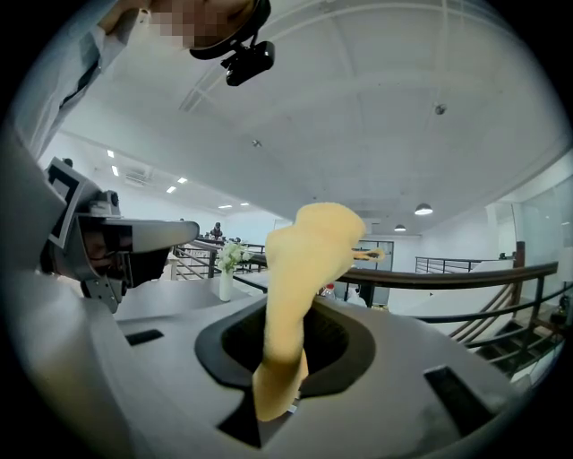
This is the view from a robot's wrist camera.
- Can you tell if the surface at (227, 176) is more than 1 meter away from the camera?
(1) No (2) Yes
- (2)
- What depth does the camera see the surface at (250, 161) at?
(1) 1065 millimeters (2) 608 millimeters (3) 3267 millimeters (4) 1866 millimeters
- (3)
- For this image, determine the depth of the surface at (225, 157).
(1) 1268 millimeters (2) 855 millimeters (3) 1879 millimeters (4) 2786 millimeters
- (4)
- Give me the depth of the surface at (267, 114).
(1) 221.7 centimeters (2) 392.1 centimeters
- (1)
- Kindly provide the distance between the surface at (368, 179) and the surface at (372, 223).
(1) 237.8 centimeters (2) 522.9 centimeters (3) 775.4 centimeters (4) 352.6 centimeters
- (1)
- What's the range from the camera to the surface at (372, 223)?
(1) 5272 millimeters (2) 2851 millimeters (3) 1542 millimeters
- (1)
